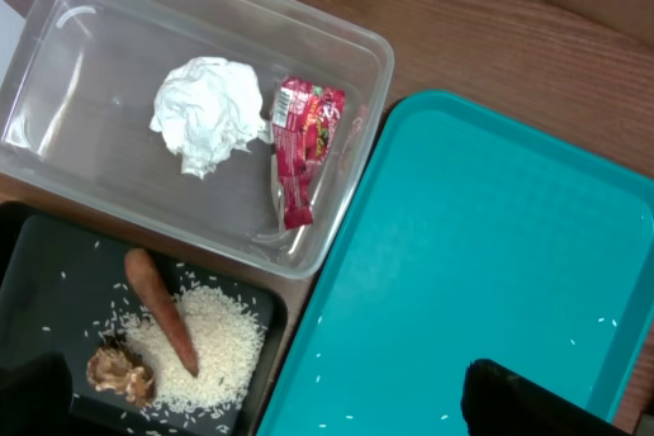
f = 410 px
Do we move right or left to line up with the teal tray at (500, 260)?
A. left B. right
B. right

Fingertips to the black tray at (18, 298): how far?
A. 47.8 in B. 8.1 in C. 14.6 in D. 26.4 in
C. 14.6 in

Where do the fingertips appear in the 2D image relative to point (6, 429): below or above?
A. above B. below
A. above

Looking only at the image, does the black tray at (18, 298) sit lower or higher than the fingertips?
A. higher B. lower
A. higher

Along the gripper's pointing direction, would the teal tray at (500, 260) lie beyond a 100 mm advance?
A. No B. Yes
B. Yes

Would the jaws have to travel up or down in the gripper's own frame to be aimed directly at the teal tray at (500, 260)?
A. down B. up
A. down

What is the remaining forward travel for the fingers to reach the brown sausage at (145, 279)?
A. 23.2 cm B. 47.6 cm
A. 23.2 cm

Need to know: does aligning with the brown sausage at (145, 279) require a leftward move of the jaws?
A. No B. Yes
B. Yes

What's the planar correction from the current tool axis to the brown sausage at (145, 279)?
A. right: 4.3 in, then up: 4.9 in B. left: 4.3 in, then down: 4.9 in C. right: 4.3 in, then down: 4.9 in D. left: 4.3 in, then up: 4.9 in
B. left: 4.3 in, then down: 4.9 in

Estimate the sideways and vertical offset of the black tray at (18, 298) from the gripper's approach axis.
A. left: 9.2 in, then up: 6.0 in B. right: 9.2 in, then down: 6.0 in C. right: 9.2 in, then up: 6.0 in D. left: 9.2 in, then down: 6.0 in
D. left: 9.2 in, then down: 6.0 in

